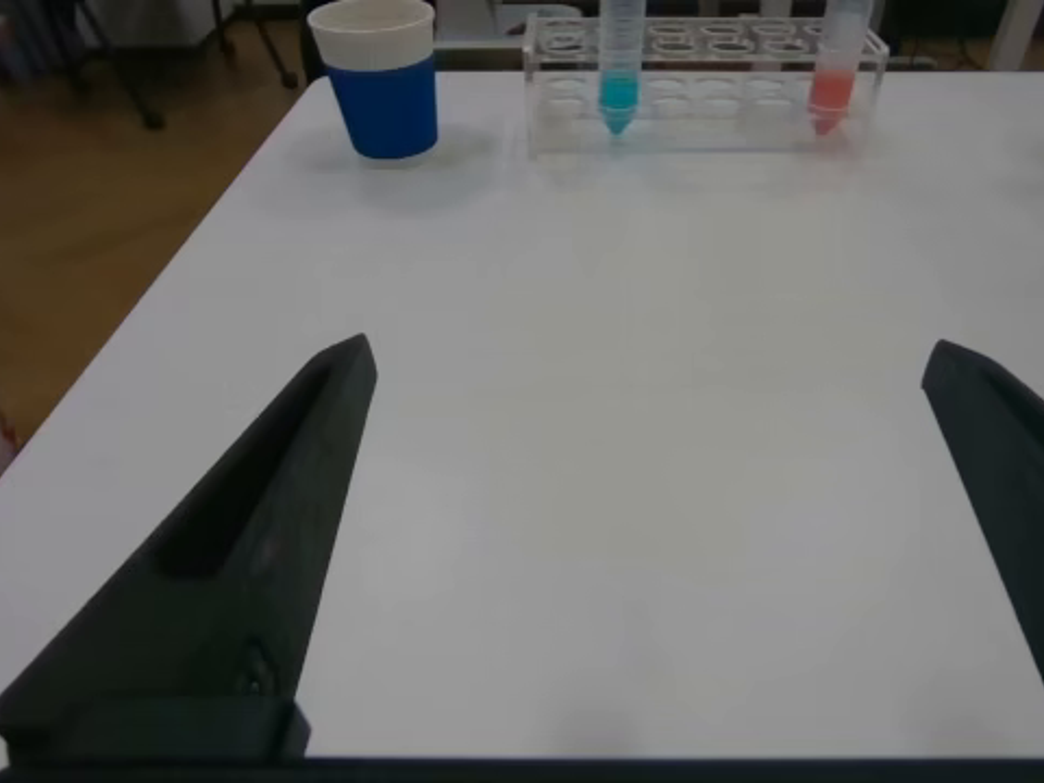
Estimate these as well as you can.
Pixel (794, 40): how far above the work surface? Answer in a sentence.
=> Measured up from the work surface, pixel (794, 40) is at 5.7 centimetres.
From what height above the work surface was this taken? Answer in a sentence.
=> The lens's height over the work surface is 22.6 centimetres.
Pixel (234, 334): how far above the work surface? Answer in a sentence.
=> Pixel (234, 334) is 0.0 centimetres above the work surface.
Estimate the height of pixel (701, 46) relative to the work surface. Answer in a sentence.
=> Relative to the work surface, the height of pixel (701, 46) is 5.3 centimetres.
